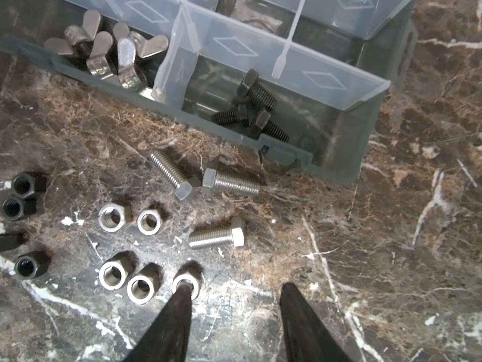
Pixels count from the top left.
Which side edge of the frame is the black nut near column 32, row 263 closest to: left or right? left
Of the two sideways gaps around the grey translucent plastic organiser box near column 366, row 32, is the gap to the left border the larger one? yes
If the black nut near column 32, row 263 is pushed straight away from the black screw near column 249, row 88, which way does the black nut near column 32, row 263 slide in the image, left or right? left
